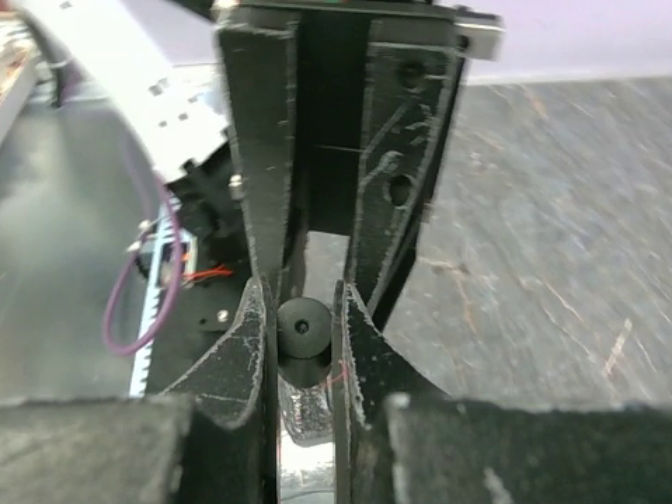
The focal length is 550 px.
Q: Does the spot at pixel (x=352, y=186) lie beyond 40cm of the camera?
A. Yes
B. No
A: B.
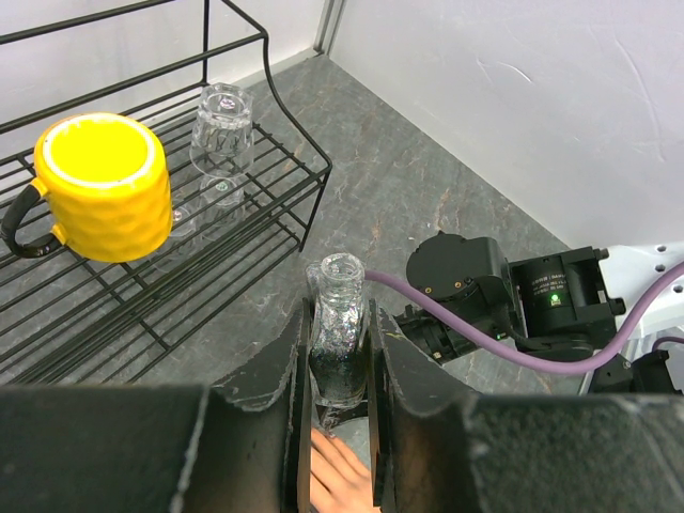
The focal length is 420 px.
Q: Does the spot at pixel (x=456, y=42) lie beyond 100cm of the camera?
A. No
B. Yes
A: A.
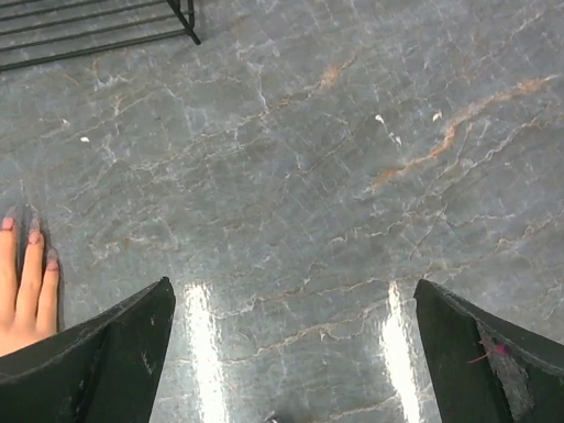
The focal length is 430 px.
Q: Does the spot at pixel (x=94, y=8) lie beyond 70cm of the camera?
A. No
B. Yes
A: A.
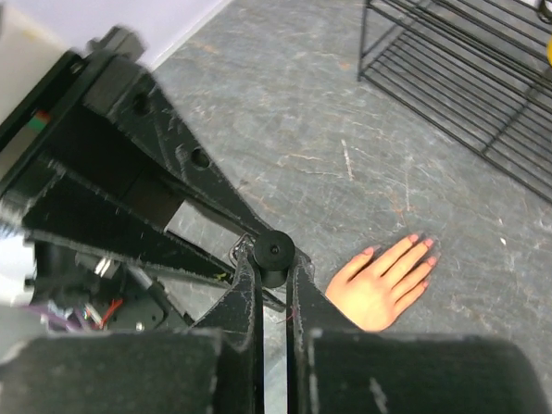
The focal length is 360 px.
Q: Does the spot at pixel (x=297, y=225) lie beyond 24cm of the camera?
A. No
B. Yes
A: B.
